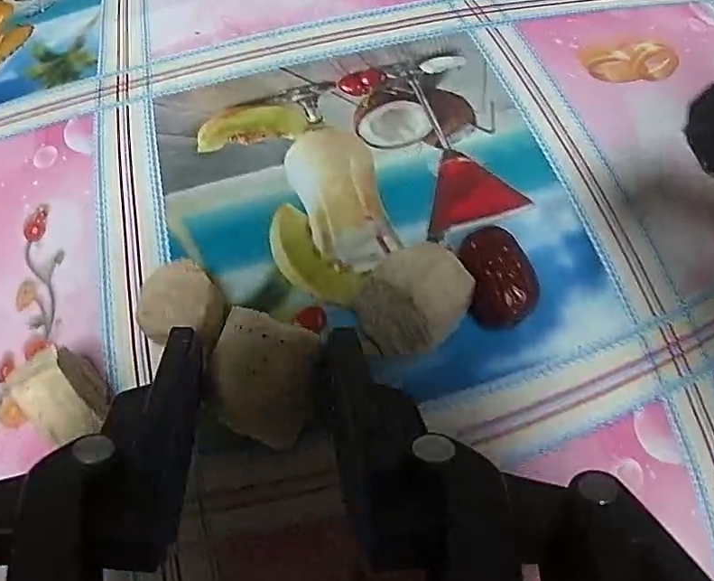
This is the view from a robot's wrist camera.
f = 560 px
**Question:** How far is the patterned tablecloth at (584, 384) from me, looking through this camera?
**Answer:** 14.0 cm.

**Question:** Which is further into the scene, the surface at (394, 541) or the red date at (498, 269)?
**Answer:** The red date at (498, 269).

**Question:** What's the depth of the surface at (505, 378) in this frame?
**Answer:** 14.1 cm.

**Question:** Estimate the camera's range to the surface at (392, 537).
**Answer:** 7.5 cm.

